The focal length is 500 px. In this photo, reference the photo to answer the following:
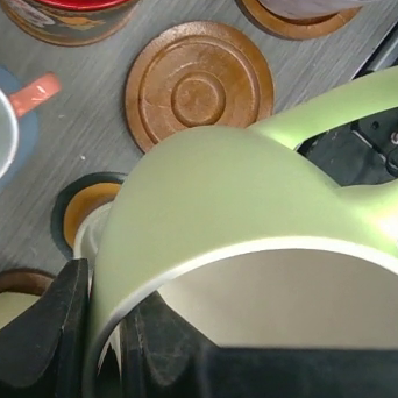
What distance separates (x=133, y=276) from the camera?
0.340ft

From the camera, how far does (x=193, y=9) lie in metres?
0.364

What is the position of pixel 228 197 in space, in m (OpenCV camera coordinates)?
(0.006, 0.000, 0.114)

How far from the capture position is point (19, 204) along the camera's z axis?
35.1 cm

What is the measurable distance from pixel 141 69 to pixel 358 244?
0.911ft

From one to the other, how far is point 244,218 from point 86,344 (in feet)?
0.139

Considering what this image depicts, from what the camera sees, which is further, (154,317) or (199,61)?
(199,61)

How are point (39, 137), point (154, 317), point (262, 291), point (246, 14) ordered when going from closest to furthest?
point (154, 317)
point (262, 291)
point (39, 137)
point (246, 14)

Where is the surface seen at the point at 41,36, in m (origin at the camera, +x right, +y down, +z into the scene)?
(-0.105, -0.108, 0.323)

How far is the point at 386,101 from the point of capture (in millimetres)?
137

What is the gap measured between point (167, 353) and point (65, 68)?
0.304m

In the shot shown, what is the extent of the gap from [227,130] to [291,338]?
0.229 ft

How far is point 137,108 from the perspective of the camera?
35.4 centimetres

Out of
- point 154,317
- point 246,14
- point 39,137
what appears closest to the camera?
point 154,317

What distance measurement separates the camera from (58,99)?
34.7 cm

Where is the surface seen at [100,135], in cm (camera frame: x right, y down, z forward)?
(-7.2, -4.6, 36.0)

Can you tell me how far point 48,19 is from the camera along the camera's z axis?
25.2 cm

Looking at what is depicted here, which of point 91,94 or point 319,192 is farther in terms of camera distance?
point 91,94

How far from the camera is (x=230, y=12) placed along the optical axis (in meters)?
0.372

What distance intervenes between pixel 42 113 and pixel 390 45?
27.0 centimetres

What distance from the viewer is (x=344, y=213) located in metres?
0.114

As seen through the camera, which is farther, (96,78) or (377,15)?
(377,15)

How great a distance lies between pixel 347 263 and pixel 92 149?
9.74 inches
